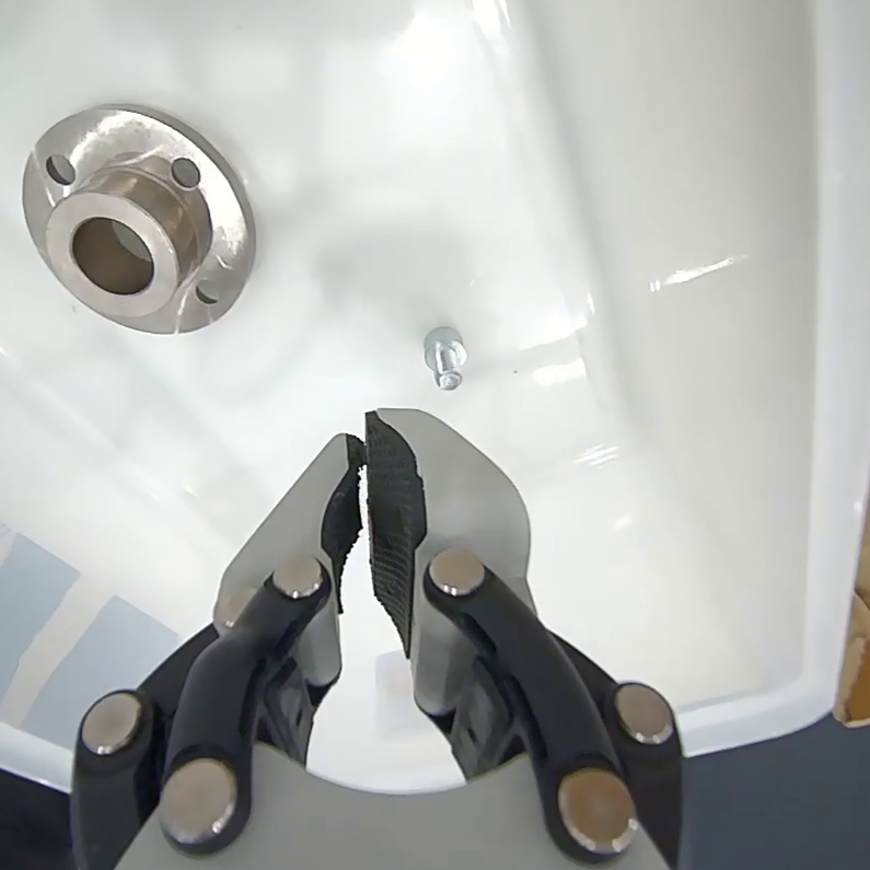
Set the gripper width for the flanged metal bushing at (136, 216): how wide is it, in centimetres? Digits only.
5.1
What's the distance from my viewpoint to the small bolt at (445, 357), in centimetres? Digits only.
16.0
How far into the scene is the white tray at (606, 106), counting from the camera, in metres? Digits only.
0.123
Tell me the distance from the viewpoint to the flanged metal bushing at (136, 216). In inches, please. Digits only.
4.7
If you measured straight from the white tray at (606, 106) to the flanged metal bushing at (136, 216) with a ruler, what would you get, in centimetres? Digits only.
11.4
